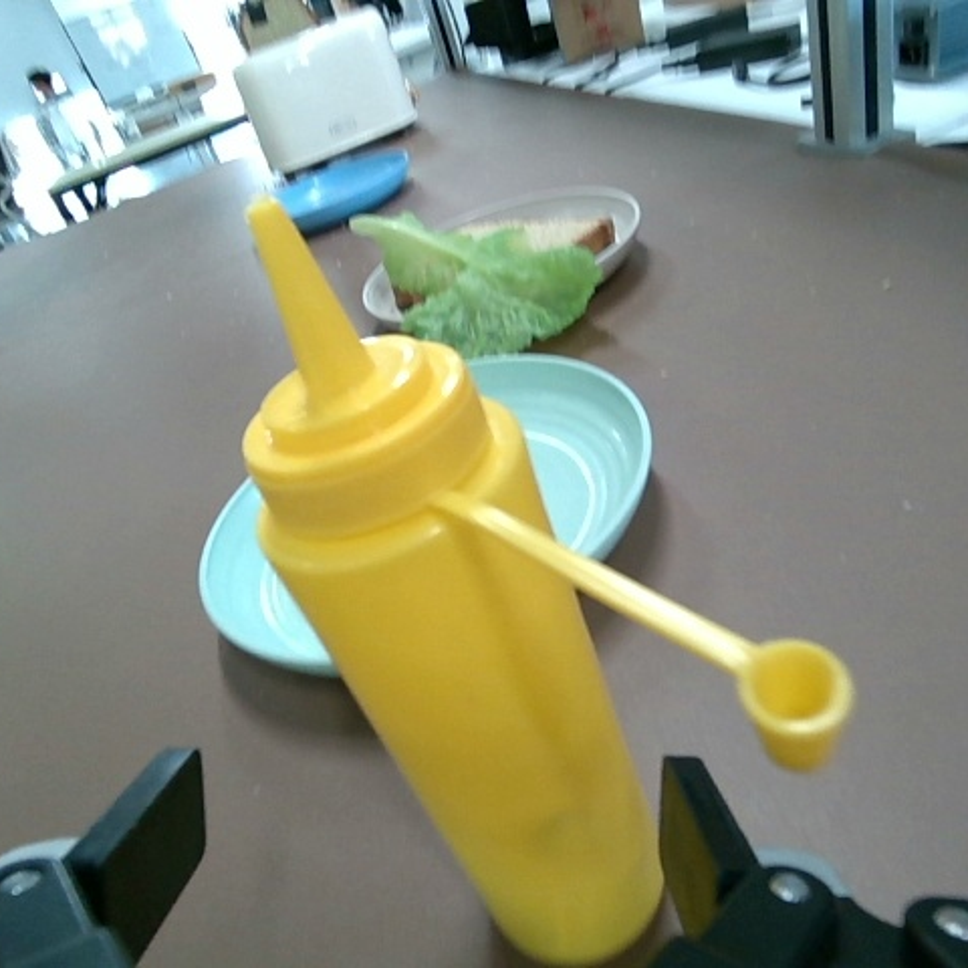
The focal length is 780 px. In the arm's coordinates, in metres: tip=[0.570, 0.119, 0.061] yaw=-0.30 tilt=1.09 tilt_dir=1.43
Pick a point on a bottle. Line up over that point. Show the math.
Bottle: pixel (446, 684)
Where the gripper would land: (439, 771)
Offset right in the image ≈ 0.017 m
Offset up in the image ≈ -0.016 m, ignoring height (the point only appears above the landing spot because of the viewpoint)
Image right, in the arm's axes = (cos(yaw), sin(yaw)) = (cos(-0.30), sin(-0.30)) = (0.955, -0.296)
Image up, in the arm's axes = (-sin(yaw), cos(yaw)) = (0.296, 0.955)
Move = offset right × image right + offset up × image up = 0.017 × (0.955, -0.296) + (-0.016) × (0.296, 0.955) = (0.011, -0.020) m
Goal = tip + move = (0.570, 0.119) + (0.011, -0.020) = (0.581, 0.099) m
Length of the move = √(0.011² + (-0.020)²) = 0.023 m
Lined up before the move (within 0.02 m)? 0.023 ≥ 0.02, so no
